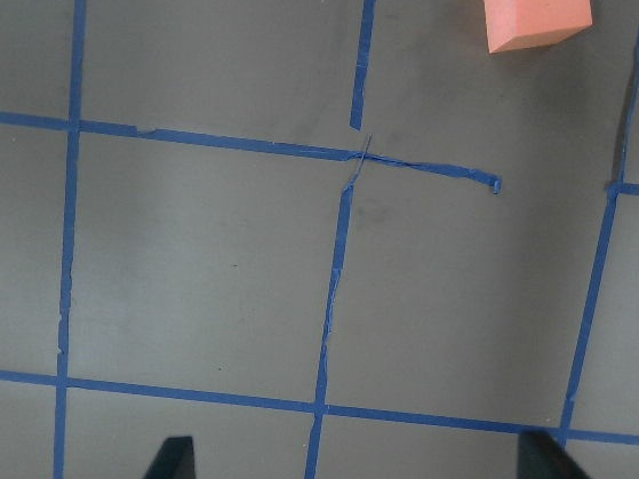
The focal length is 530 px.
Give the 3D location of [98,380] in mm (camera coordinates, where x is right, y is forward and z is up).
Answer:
(-209, 495, -133)

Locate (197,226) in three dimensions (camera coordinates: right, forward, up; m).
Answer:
(-0.110, 0.477, 0.011)

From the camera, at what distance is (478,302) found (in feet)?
1.612

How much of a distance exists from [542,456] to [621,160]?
424mm

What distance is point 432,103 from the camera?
1.530 feet

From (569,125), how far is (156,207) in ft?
1.223

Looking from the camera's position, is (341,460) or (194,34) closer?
(194,34)

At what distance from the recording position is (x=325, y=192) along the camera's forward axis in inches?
18.70

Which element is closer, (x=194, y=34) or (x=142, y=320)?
(x=194, y=34)

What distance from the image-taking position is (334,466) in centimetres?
51.1

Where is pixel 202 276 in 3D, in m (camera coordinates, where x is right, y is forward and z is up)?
(-0.107, 0.484, -0.034)

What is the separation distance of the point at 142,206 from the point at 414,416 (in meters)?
0.321

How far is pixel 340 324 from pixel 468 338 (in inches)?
4.75

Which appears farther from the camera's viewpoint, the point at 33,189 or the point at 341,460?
the point at 341,460

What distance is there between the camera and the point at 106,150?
467 millimetres

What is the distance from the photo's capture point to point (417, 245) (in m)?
0.483

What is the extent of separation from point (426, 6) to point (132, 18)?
0.820 ft

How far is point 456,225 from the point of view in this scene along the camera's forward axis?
0.481 m

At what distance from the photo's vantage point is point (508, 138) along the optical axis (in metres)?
0.472

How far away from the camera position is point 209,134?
0.466 metres

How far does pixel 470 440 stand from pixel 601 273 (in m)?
0.200
